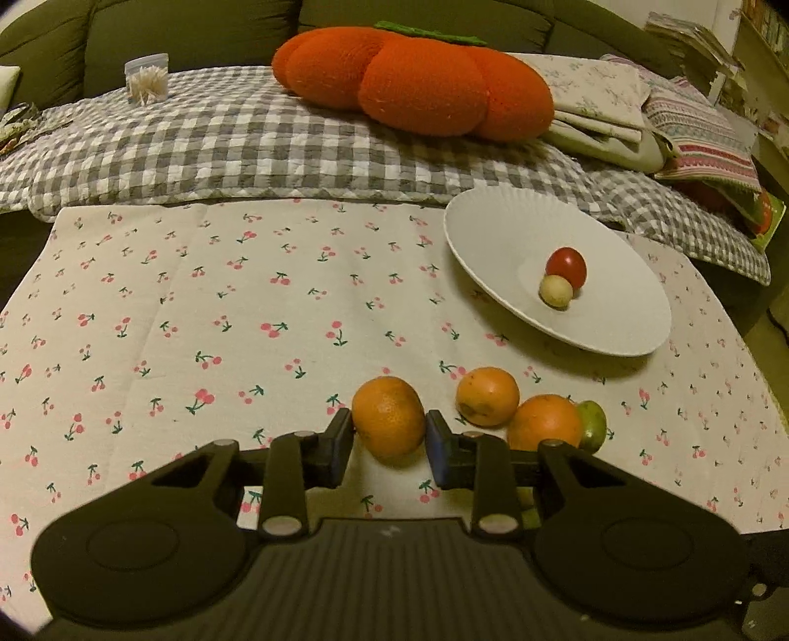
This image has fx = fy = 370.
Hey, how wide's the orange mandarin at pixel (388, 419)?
3.0 cm
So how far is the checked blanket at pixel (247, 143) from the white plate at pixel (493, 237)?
25.0 cm
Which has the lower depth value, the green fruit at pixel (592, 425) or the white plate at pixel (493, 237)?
the green fruit
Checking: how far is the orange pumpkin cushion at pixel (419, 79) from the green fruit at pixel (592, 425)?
31.7 cm
